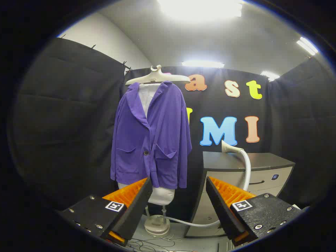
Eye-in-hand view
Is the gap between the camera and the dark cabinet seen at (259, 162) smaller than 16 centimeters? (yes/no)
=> no
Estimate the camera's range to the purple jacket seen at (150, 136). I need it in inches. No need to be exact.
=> It's roughly 19 inches from the lens.
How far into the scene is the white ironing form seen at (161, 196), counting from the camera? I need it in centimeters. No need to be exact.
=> I'd estimate 43 centimeters.
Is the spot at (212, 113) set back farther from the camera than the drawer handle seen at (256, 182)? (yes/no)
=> yes
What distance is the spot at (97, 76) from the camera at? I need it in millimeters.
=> 879 millimeters.
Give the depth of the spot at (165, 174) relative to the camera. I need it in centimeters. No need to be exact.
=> 45 centimeters from the camera.
